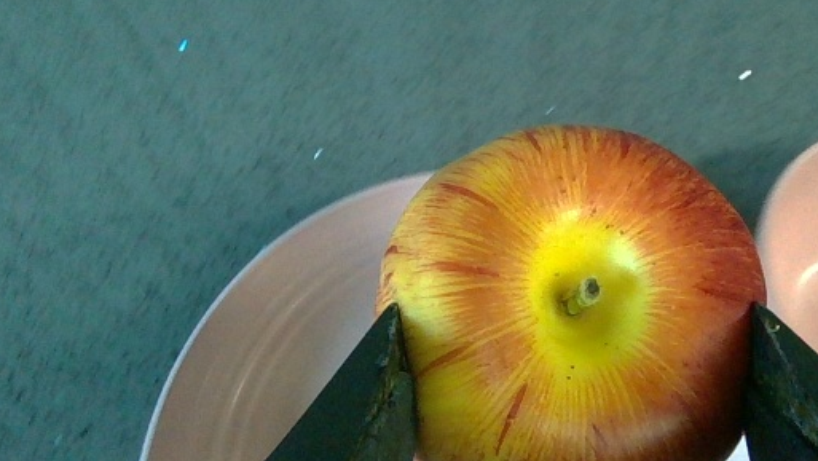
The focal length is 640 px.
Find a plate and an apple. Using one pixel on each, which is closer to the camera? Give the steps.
Plate: at (294, 313), depth ≈ 23.0 cm
Apple: at (574, 281), depth ≈ 9.7 cm
Depths: 9.7 < 23.0
Closer: apple
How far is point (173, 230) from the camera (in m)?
0.259
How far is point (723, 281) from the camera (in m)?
0.095
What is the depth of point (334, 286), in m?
0.236
